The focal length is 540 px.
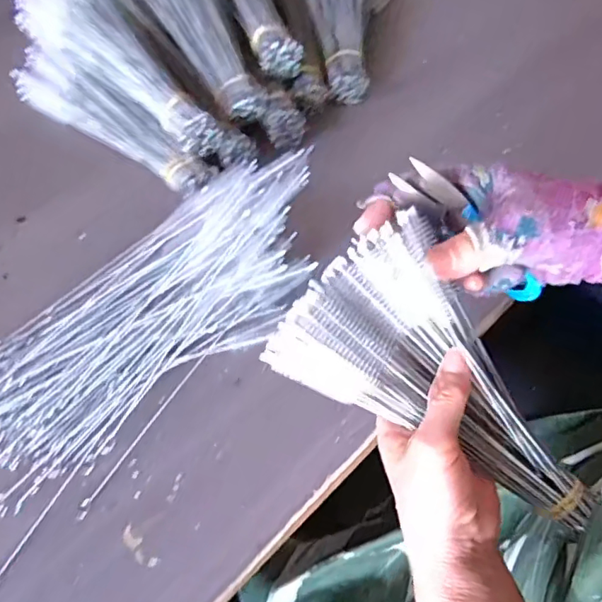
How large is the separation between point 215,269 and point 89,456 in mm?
160

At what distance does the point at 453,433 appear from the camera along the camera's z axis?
280 mm

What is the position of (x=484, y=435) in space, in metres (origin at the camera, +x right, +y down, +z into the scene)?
(0.112, 0.082, 0.313)

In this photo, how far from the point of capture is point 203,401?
412 mm

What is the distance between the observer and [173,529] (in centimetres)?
37.0

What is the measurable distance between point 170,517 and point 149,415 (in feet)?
0.248

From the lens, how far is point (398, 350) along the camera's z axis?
0.308m

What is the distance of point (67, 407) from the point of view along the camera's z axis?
1.339 feet

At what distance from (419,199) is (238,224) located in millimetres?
155

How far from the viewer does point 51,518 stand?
381 mm

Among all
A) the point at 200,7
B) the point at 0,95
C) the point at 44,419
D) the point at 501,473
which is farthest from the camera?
the point at 0,95

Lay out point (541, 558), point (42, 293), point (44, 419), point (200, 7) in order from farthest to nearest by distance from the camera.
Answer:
point (200, 7), point (42, 293), point (44, 419), point (541, 558)

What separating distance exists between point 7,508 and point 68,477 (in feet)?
0.137

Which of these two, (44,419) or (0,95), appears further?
(0,95)

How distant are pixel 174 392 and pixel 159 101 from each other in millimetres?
260

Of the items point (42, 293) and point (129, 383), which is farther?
point (42, 293)

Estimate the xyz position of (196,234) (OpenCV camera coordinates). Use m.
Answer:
(-0.076, -0.048, 0.423)

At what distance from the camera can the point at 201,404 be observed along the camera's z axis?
0.411 m

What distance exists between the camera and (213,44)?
0.537 metres

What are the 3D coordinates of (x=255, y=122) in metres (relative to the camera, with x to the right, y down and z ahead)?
(-0.040, -0.166, 0.536)

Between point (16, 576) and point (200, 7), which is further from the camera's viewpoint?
point (200, 7)

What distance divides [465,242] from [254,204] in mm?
185

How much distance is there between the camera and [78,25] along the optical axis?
53.3cm
